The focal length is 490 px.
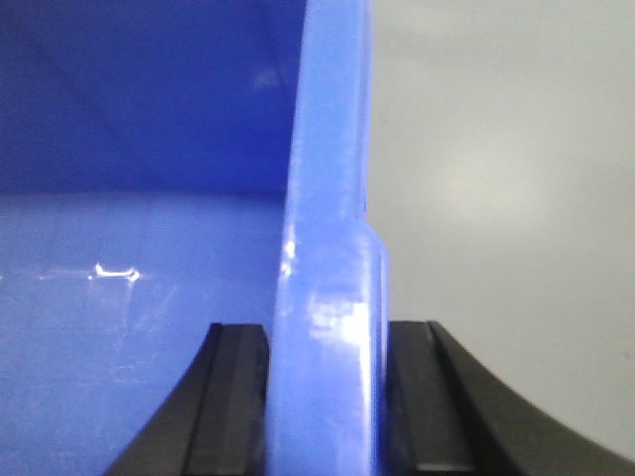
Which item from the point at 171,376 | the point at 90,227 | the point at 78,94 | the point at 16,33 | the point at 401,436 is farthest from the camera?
the point at 90,227

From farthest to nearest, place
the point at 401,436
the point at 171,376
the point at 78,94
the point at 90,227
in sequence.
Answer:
1. the point at 90,227
2. the point at 171,376
3. the point at 78,94
4. the point at 401,436

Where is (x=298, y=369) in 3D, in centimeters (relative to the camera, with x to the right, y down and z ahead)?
(-0.3, 2.7, 9.1)

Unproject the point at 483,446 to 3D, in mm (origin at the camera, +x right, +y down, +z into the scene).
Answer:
(26, 34, 76)

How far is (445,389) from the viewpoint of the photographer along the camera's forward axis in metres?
0.093

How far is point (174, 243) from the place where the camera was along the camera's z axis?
12.03 inches

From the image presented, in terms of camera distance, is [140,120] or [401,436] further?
[140,120]

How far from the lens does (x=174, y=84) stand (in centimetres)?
23.3

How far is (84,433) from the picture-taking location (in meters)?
0.265

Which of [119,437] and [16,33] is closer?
[16,33]

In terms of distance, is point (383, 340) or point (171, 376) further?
point (171, 376)

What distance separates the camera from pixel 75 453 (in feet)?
0.855

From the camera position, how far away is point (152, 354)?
0.920 ft

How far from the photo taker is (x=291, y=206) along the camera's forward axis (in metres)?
0.112

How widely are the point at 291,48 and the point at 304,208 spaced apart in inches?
4.84

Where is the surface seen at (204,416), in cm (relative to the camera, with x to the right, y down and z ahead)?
(-1.9, 3.3, 8.4)

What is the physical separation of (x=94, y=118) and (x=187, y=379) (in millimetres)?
200

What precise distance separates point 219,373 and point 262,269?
197 millimetres

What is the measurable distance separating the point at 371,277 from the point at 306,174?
3.0cm

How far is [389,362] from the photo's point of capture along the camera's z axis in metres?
0.101

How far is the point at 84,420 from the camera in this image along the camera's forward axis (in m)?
0.268

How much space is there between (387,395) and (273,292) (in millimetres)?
194
